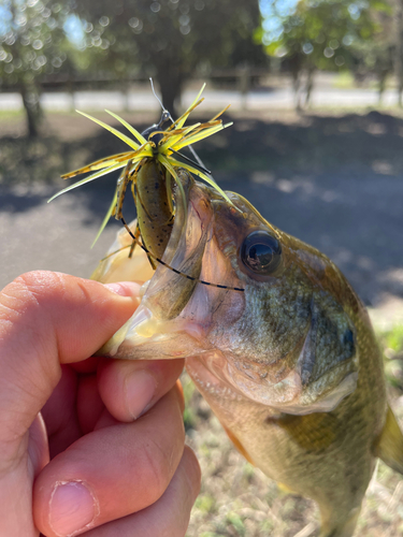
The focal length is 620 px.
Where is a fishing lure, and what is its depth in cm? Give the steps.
Position in the image: (158, 171)
Edge pixels: (130, 255), (203, 85)
Size in the image = sqrt((203 - 130)^2 + (255 - 85)^2) = 185 px
Real size ≈ 5.5 cm
Depth = focal length * real size / size in the image = 620 * 5.5 / 185 = 18.4 cm
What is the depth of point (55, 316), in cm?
20.2
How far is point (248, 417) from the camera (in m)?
0.239
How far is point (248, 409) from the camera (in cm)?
23.7
